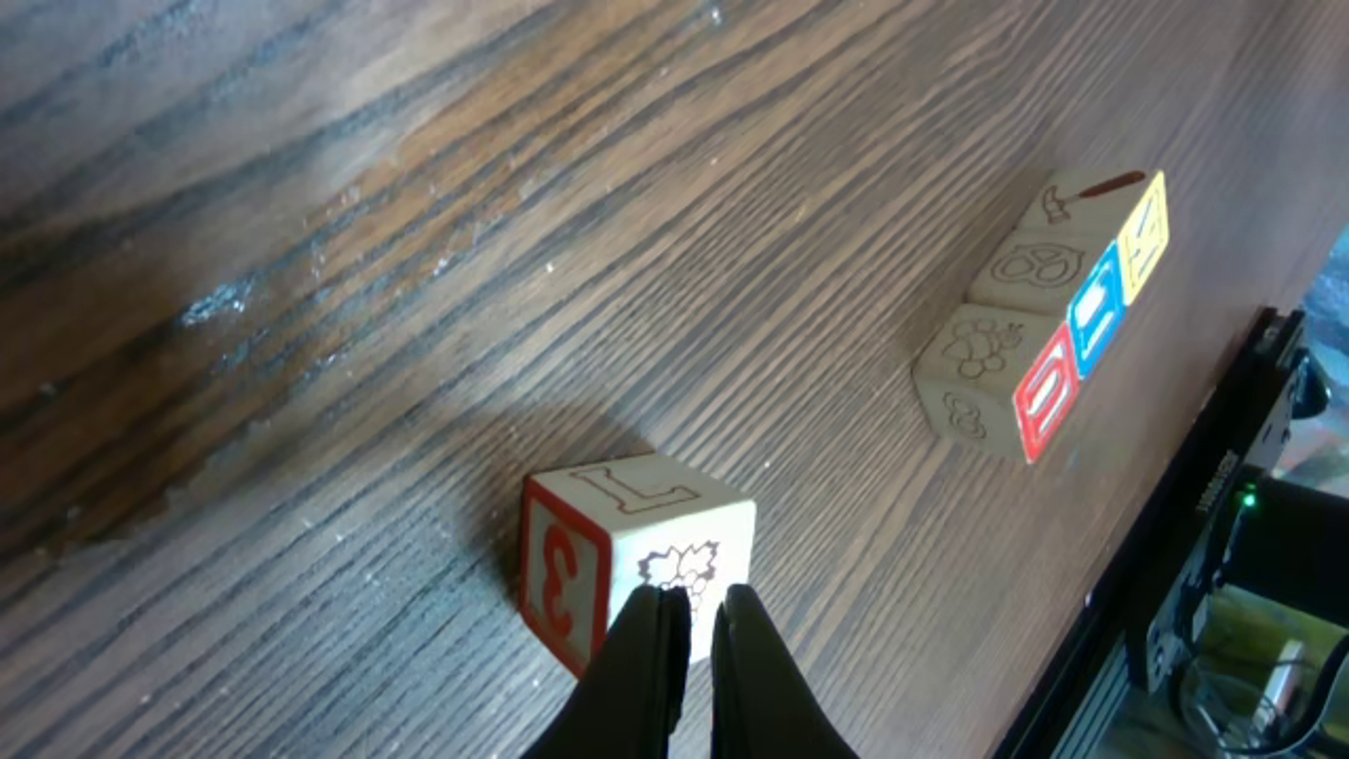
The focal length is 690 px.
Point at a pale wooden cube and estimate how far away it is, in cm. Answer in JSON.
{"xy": [635, 523], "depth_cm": 10.9}
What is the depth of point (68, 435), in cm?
8.3
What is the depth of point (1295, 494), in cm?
33.7
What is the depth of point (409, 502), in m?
0.112
